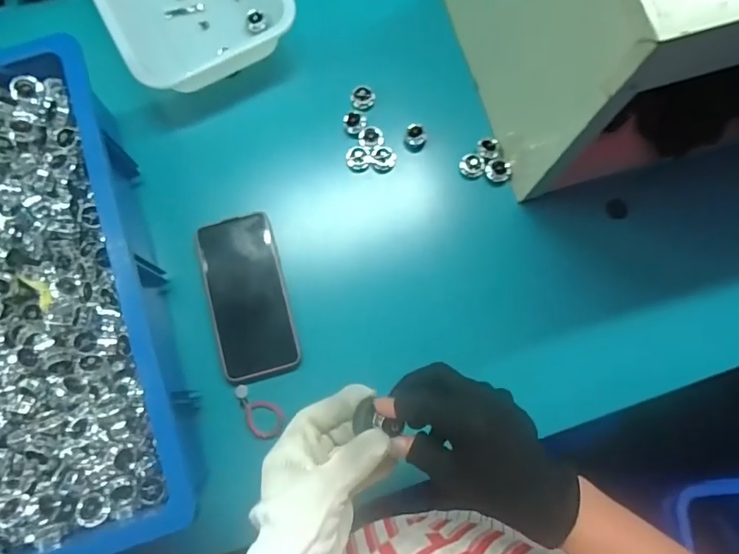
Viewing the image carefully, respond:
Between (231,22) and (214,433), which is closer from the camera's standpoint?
(214,433)

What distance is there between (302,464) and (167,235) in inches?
14.55

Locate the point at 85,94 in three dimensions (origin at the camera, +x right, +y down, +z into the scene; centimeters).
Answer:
(-27.1, -17.4, 47.3)

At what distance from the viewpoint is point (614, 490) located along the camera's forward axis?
3.363ft

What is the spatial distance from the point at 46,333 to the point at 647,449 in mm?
1096

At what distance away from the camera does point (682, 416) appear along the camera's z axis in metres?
1.077

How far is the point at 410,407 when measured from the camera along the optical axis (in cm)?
34.0

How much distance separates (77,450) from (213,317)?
16.9cm

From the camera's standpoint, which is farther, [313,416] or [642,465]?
[642,465]

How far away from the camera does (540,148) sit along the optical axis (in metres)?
0.552

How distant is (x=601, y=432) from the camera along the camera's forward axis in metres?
1.051

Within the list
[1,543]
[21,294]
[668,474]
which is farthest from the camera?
[668,474]

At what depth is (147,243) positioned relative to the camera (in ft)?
1.764

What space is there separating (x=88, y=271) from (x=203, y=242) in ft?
0.369

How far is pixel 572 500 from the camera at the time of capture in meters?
0.311

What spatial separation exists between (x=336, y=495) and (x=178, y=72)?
488mm

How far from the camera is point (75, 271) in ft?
1.577

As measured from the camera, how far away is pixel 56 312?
0.451 meters

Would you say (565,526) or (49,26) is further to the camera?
(49,26)

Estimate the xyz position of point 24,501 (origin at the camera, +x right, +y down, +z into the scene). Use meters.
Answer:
(-0.283, 0.184, 0.405)

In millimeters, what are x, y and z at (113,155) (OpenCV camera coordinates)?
(-265, -126, 513)

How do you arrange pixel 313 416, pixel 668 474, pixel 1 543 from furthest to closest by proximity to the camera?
pixel 668 474 → pixel 1 543 → pixel 313 416

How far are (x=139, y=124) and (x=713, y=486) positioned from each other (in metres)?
1.094
